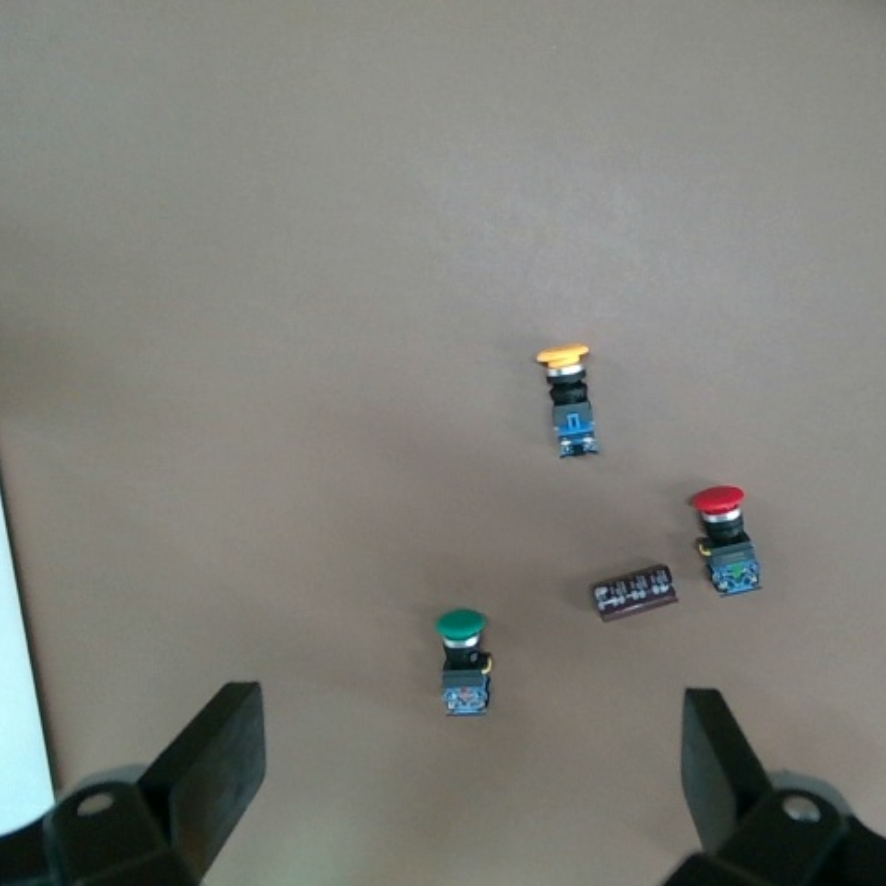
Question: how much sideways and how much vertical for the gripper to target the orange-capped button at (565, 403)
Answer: Right 1.7 in, up 1.9 in.

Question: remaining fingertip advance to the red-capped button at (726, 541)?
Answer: 14.7 in.

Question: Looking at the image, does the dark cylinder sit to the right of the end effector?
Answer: Yes.

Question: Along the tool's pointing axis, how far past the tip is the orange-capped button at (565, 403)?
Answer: 14.6 in.

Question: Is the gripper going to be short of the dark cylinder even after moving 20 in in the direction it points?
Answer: No.

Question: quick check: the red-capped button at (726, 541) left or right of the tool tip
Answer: Right.

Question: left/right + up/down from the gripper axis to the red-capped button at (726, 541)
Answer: Right 6.5 in, down 2.2 in.

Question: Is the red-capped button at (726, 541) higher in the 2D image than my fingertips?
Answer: Yes.

